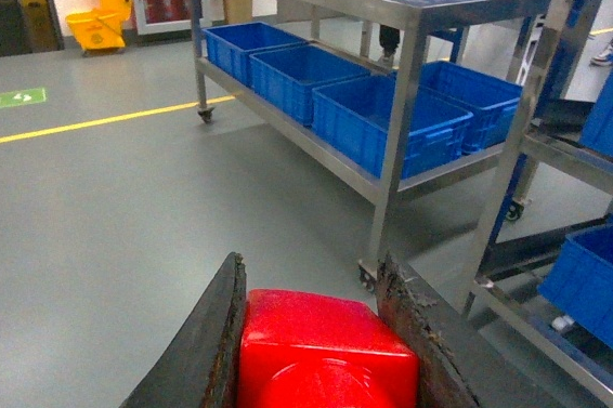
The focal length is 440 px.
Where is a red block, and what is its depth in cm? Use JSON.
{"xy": [326, 354], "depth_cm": 7.5}
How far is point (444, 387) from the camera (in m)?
0.065
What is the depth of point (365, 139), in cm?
130.9
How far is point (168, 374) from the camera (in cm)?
6.6
